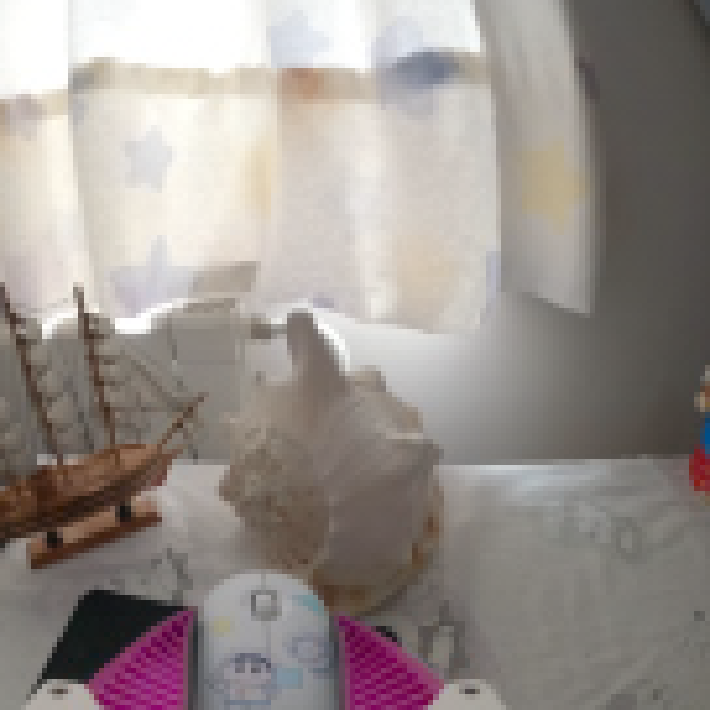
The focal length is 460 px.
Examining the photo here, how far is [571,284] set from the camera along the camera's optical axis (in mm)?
566

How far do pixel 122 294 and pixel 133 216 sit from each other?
10.2 cm

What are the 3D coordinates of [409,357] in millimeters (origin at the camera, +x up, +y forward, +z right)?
(-2, 672, 81)

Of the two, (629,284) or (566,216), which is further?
(629,284)

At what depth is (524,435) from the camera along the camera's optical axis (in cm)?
73.0

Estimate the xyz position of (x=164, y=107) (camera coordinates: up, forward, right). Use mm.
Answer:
(334, 488, -221)

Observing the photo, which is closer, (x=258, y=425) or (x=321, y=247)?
(x=258, y=425)

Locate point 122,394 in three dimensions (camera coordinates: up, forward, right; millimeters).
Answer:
(-25, 319, -177)

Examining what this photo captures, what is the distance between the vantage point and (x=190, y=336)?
1.851 ft

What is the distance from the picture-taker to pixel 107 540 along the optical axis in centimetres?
33.5

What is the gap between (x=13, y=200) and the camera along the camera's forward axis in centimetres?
46.4

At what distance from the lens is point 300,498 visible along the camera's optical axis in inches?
11.75

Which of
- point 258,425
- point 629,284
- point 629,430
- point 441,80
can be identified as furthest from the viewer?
point 629,430

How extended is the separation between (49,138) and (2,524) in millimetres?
512

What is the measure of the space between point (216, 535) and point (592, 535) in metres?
0.357

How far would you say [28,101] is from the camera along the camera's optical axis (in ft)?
1.397

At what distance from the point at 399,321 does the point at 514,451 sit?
0.354m

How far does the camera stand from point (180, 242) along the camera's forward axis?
57.5cm

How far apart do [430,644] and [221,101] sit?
63.7 centimetres

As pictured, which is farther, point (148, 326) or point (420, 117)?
point (148, 326)

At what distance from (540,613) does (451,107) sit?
474 millimetres

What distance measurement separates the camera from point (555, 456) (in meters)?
0.750

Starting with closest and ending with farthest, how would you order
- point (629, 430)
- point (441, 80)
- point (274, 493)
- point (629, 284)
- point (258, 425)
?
point (274, 493), point (258, 425), point (441, 80), point (629, 284), point (629, 430)
